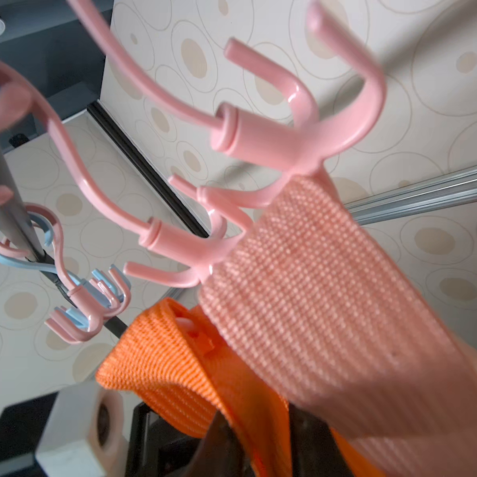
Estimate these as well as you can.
The side-to-side move that centers the gripper on the orange strap at [172, 360] is 0.029 metres left.
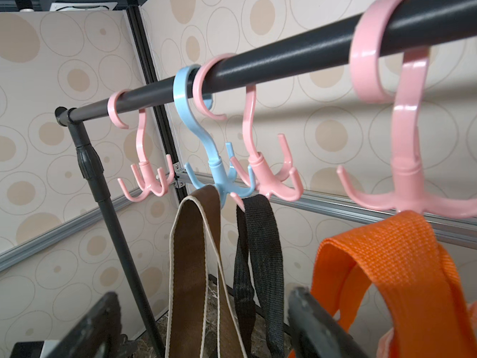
The side-to-side move that centers the gripper on the blue hook at [223, 178] is 0.015 metres right.
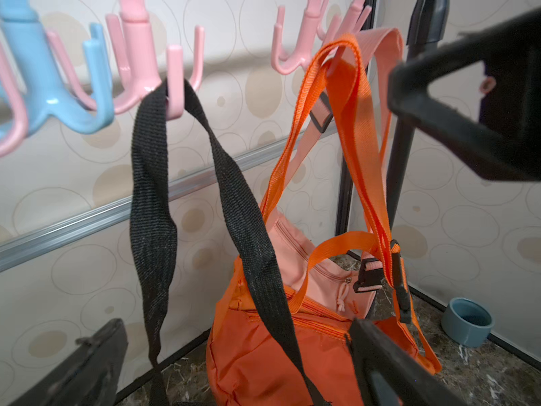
The side-to-side move that centers the gripper on the orange bag at [254, 375] is 0.019 metres right.
